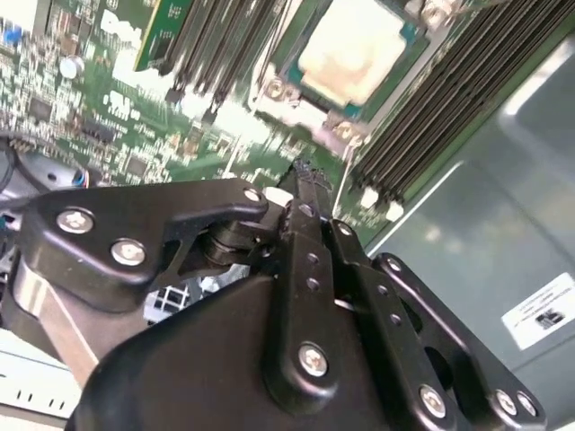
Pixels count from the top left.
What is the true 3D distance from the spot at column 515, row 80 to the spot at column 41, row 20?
244 millimetres
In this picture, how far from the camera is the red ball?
I can't see the red ball here.
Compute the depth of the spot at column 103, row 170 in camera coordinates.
220 millimetres
